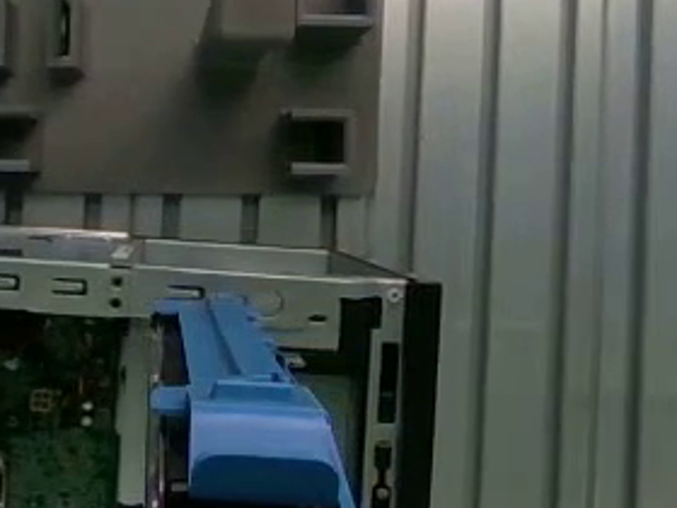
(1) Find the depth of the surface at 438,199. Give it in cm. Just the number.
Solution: 50.2
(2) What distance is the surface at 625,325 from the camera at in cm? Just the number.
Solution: 52.4
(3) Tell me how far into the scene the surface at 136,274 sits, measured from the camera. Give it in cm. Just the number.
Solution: 30.6
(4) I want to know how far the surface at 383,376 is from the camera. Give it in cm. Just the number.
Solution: 32.8
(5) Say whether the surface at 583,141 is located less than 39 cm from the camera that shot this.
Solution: No.
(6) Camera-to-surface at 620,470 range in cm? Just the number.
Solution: 52.8
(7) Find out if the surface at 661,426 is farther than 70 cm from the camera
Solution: No.
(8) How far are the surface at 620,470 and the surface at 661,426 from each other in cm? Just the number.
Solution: 3.1
